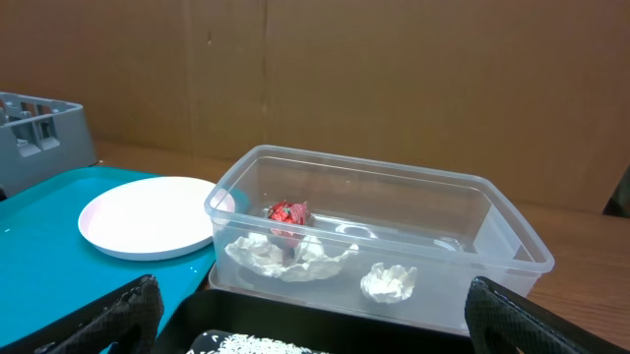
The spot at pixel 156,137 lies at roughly 0.663m from the camera.
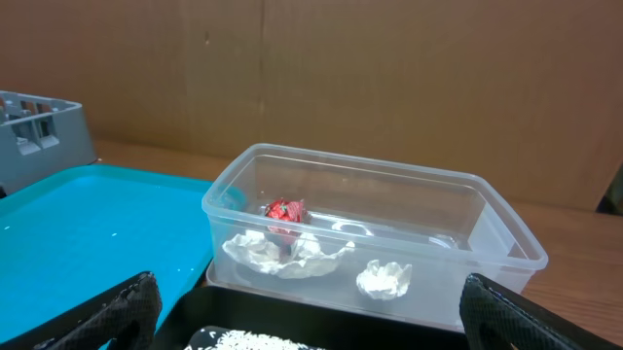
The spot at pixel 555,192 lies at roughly 0.592m from the camera.
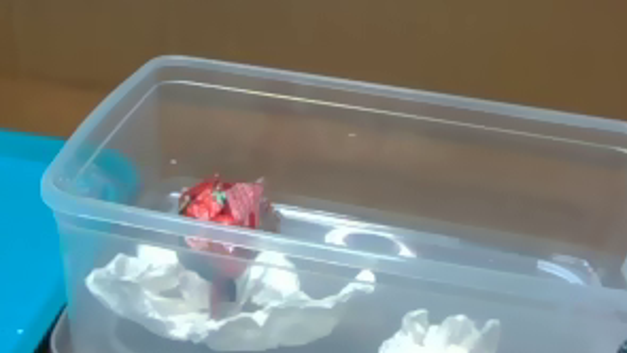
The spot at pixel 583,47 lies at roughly 0.585m from the camera.
